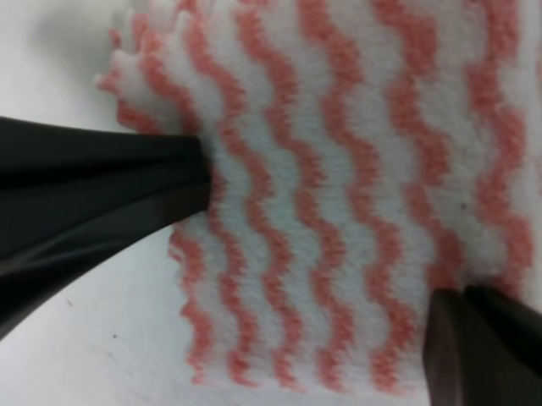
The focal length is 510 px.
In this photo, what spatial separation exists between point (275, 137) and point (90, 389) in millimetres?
123

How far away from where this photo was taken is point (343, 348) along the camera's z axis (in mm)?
149

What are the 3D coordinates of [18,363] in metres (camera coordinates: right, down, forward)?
(-0.097, 0.058, 0.208)

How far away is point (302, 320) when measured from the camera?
0.153 meters

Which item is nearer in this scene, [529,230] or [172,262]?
[529,230]

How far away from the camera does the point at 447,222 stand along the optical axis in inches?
5.25

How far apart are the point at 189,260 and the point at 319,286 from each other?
43 millimetres

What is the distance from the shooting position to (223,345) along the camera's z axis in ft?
0.542

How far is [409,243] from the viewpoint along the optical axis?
0.138 metres

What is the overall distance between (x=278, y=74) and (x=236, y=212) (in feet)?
0.138

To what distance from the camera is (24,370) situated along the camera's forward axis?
0.683 ft

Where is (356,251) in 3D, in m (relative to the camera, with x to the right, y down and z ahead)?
(0.027, 0.009, 0.143)

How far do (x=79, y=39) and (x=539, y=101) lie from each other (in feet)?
0.400

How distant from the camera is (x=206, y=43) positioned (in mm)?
142

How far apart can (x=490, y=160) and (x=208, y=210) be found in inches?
3.11

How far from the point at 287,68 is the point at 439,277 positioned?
0.225 feet

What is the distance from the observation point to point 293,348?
156mm

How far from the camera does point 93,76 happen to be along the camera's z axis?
150mm

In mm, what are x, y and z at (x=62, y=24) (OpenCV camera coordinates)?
(-57, -55, 148)
